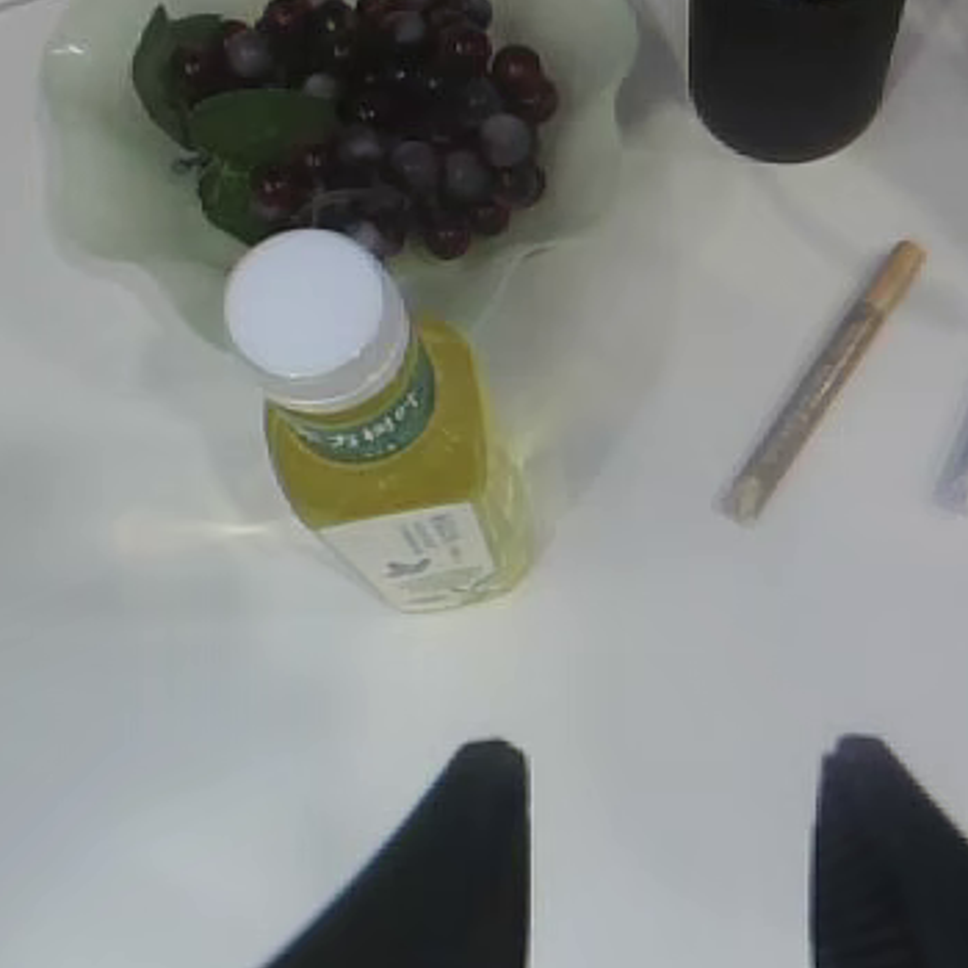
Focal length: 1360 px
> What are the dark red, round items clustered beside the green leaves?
A bunch of grapes
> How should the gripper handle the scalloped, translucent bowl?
Grip the rim gently and keep it level
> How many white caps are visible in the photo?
One
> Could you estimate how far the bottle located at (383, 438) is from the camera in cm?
34.9
